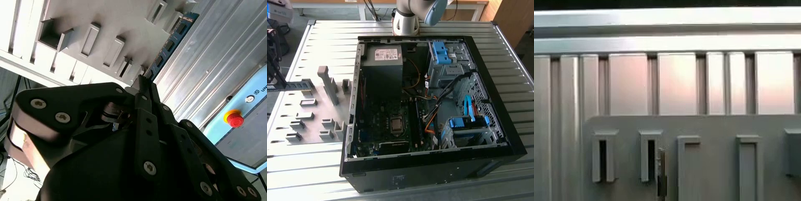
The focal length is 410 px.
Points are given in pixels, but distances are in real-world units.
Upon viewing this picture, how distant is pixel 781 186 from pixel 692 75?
0.113 m

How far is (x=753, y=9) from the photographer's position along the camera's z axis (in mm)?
344

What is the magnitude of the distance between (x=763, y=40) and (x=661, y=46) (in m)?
0.083

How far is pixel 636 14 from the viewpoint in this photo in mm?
338

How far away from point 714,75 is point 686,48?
0.031m

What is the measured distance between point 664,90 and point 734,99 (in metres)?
0.057

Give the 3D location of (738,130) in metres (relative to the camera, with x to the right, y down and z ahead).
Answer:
(0.055, 0.024, 0.330)

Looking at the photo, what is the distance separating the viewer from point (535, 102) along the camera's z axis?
1.073ft

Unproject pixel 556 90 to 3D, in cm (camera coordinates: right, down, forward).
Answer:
(-9.1, -0.8, 33.1)

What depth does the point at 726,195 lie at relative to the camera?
326 mm

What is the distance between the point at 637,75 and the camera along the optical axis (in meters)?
0.335

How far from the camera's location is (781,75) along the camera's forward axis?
0.343m

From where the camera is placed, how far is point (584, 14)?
1.102 ft

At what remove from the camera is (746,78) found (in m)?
0.343

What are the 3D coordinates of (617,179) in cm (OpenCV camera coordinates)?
(-4.0, 6.3, 32.2)

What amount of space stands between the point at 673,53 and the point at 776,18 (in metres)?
0.088

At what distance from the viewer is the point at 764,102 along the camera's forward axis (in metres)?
0.340

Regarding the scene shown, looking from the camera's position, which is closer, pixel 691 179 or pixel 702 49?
pixel 691 179

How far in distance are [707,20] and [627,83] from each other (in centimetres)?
8.2
